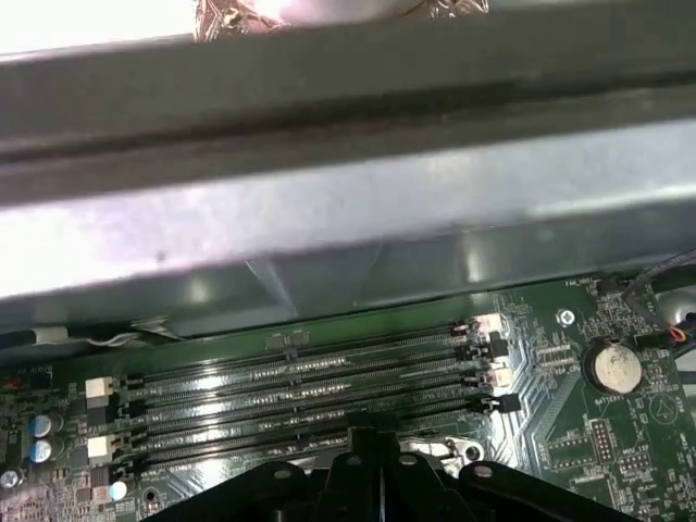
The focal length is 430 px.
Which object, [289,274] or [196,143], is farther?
[289,274]

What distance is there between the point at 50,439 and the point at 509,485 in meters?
0.165

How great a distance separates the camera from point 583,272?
0.189 m

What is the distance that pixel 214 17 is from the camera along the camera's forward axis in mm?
226

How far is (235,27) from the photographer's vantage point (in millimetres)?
226

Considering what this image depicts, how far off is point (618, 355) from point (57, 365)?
232 millimetres

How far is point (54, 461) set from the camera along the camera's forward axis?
166 millimetres

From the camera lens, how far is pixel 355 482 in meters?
0.101

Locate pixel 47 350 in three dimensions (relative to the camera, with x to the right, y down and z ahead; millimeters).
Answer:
(-109, 31, 154)

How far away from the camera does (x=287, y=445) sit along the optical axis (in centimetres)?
17.1

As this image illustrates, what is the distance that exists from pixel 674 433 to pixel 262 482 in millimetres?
178

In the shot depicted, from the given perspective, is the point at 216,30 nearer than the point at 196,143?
No

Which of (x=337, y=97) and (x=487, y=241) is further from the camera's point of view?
(x=487, y=241)

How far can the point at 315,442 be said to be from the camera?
0.562ft

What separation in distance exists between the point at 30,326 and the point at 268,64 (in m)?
0.132

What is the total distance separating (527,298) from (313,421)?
10.6 centimetres

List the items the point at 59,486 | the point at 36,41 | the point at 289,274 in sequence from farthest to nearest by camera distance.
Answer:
the point at 36,41
the point at 59,486
the point at 289,274

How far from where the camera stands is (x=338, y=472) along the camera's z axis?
10.6cm

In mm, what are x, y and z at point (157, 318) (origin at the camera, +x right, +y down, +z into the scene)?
(-68, 18, 152)

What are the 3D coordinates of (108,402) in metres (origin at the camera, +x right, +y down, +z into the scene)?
(-0.089, 0.051, 0.158)

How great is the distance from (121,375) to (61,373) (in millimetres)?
31

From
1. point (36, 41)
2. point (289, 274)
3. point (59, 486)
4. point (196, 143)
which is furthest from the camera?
point (36, 41)

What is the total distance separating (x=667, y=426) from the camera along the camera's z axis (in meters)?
0.180
